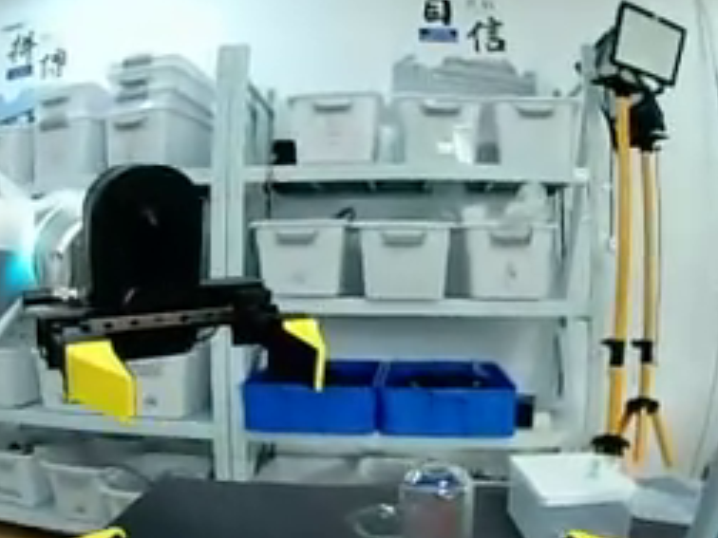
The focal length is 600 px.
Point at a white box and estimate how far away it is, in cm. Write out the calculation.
Location: (403, 249)
Edges: (363, 259), (448, 259)
Apparent span = 448 - 363 = 85 px
Actual span: about 25.3 cm
Depth = focal length * actual span / apparent span = 600 * 25.3 / 85 = 178.6 cm
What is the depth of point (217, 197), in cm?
186.8
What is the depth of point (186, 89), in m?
1.963
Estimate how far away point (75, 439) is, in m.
2.282
